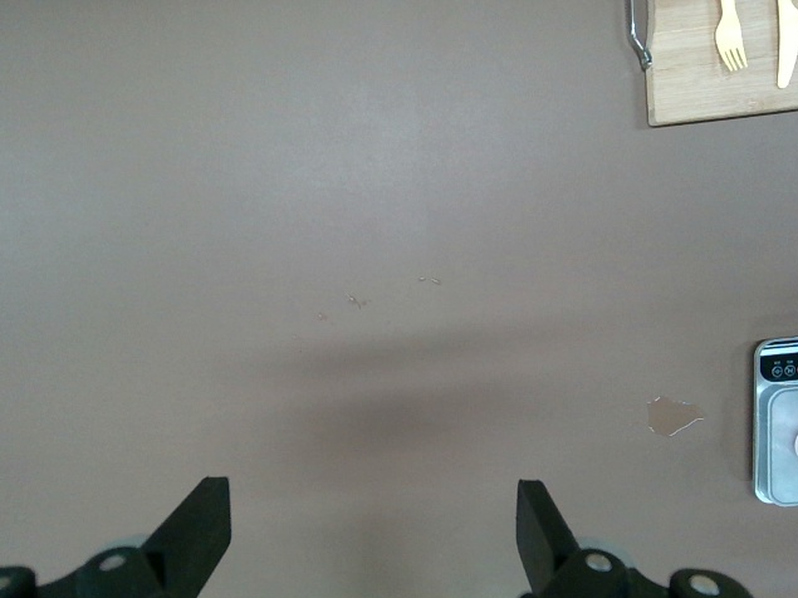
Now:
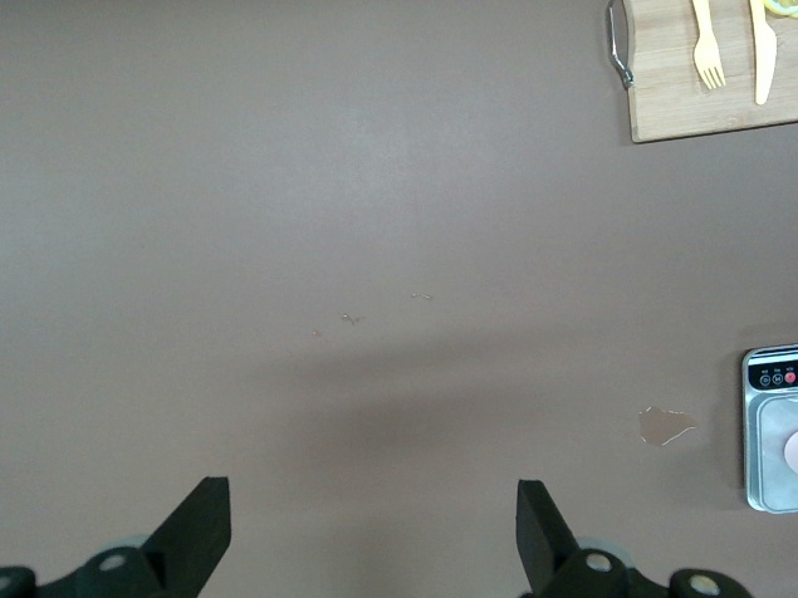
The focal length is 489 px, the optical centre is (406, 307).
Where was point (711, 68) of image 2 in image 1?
[733, 49]
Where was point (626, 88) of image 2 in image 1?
[644, 69]
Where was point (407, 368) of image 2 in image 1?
[414, 353]
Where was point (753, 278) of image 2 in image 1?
[768, 267]
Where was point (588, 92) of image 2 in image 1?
[605, 73]
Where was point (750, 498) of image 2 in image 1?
[758, 490]
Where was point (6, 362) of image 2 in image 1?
[7, 340]
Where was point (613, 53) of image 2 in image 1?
[632, 32]
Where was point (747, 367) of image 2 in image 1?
[759, 358]
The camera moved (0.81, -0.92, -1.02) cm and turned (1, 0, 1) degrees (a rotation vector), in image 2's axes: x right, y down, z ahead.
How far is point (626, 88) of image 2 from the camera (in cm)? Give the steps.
Match in image 1: (644, 69)
Lens distortion: small
Corrected for the turn = (644, 69) rotated by (-1, 0, -1) degrees = (638, 75)
Disparity in y = 75 − 88 = -13 px
Pixels from centre = 75 − 307 = -232 px
Depth = (focal length × move down − pixels from centre × move ahead) ÷ disparity = (489 × (-0.92) − (-232) × (-1.02)) ÷ (-13) = (-449.88 − 236.64) ÷ (-13) = -686.52 ÷ (-13) = 52.8 cm
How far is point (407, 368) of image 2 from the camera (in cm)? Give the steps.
Match in image 1: (414, 353)
Lens distortion: small
Corrected for the turn = (414, 353) rotated by (-1, 0, -1) degrees = (415, 361)
Disparity in x = 415 − 407 = 8 px, too small to triangulate
Depth by eye ≈ 58.2 cm
